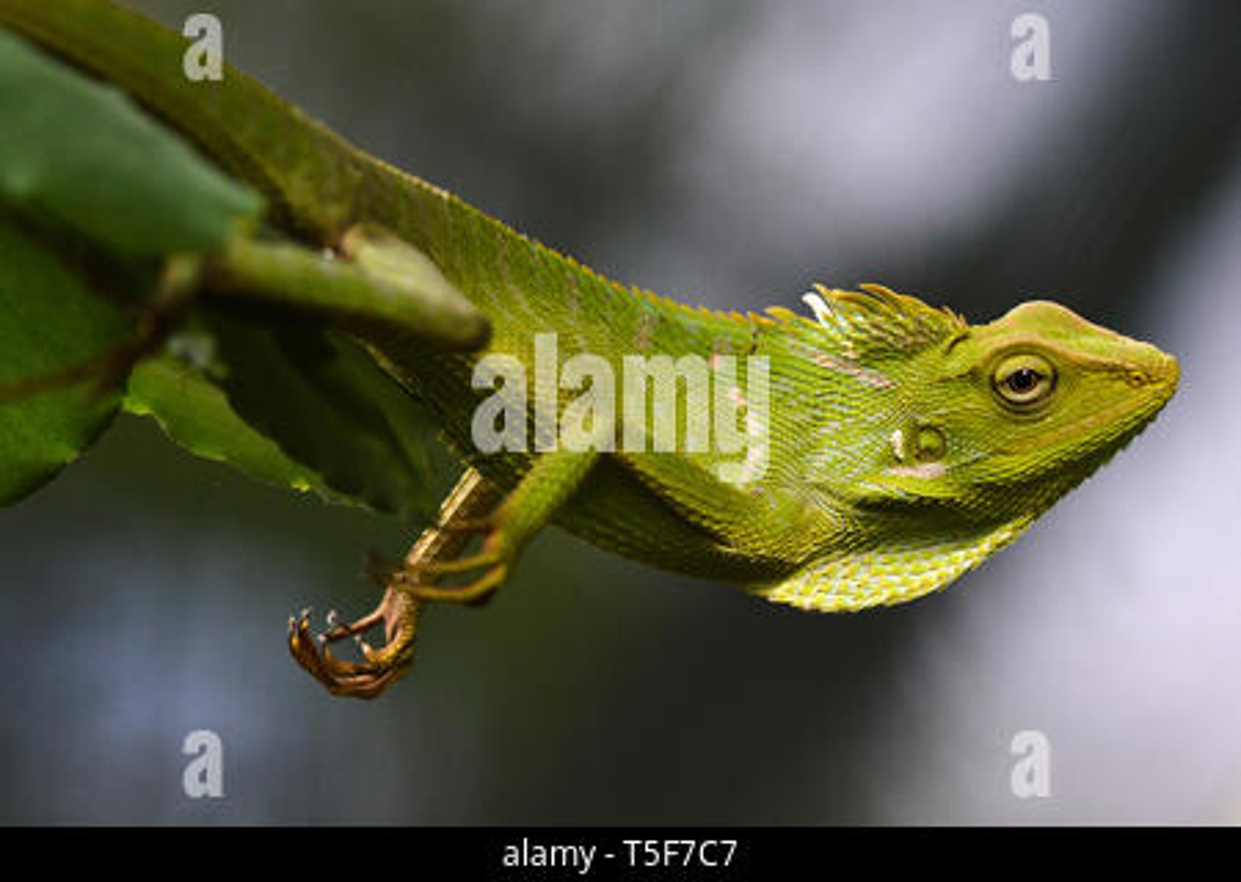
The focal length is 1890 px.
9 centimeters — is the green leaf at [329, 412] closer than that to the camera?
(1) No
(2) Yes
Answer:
(1)
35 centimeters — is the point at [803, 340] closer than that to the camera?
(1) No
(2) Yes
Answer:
(2)
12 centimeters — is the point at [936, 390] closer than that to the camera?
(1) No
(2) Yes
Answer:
(1)
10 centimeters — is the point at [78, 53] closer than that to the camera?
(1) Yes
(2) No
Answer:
(2)
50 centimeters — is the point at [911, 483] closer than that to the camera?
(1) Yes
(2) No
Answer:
(1)
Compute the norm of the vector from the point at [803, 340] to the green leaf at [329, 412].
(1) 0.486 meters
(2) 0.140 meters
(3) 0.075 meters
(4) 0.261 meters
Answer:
(3)
